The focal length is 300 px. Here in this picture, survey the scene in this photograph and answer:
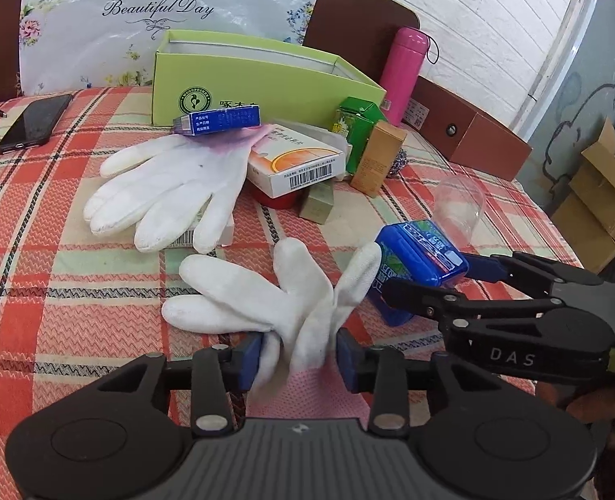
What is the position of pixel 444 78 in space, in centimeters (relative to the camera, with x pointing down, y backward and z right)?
(-39.1, -55.3, 31.1)

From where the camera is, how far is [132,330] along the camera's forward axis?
13.8 centimetres

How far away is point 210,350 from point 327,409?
2.35 inches

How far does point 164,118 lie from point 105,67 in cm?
21.8

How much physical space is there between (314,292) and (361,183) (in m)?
0.190

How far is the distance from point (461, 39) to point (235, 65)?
21.26 inches

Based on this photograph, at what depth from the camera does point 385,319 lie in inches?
7.90

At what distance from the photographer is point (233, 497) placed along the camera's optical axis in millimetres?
37

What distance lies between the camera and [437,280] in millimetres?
170

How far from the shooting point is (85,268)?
152 millimetres

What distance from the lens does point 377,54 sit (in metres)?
0.461

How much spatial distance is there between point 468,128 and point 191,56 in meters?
0.441

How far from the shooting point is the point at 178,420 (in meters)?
0.113

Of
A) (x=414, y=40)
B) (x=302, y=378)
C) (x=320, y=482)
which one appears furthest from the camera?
(x=414, y=40)

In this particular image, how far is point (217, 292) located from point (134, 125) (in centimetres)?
24.9

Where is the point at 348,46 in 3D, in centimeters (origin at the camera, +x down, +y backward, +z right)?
(-35.6, -43.7, 7.4)

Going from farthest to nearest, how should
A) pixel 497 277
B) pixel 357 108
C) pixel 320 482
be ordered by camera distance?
pixel 357 108 → pixel 497 277 → pixel 320 482

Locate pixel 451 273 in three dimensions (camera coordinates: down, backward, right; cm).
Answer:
(1.5, -17.8, 9.3)

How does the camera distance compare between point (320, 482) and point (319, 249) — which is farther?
point (319, 249)

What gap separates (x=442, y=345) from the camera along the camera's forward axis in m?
0.201

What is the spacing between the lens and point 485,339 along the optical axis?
0.107 meters

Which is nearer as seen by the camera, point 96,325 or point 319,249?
point 96,325

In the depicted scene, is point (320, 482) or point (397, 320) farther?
point (397, 320)
